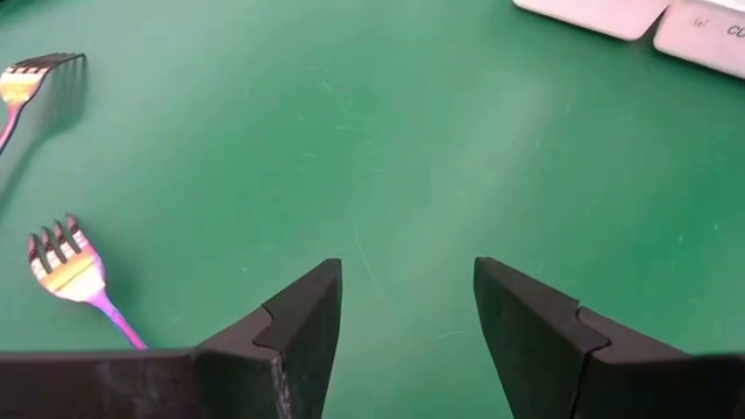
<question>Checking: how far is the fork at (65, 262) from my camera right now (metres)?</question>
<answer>0.177 meters</answer>
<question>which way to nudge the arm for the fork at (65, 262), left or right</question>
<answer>left</answer>
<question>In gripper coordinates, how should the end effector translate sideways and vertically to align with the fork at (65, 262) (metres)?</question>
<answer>left by 0.157 meters and down by 0.026 meters</answer>
